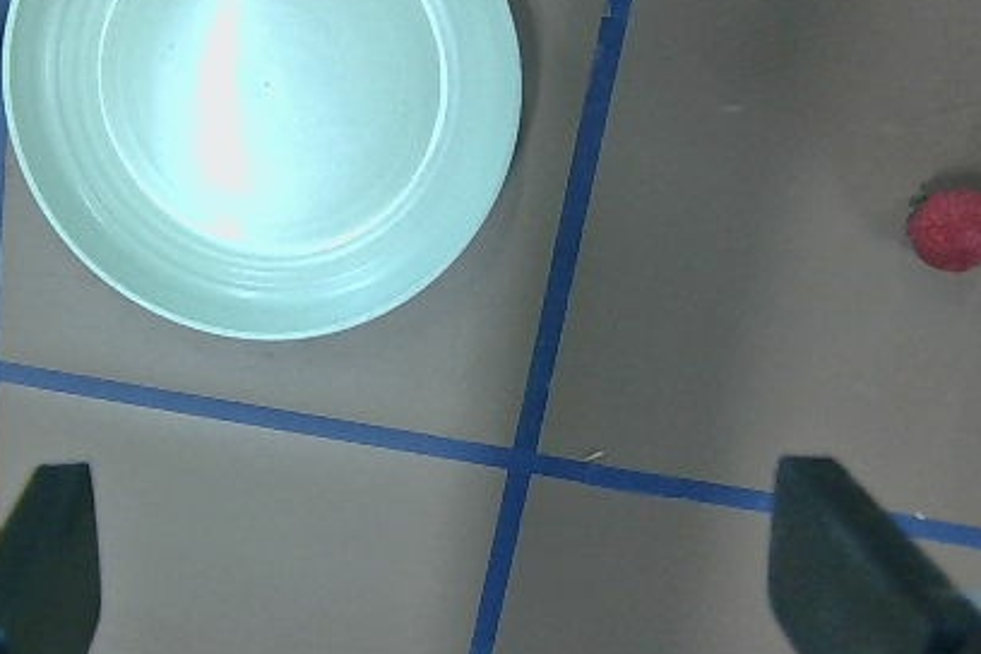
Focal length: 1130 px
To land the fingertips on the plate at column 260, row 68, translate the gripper 53 mm to the left, 35 mm up and 292 mm forward.
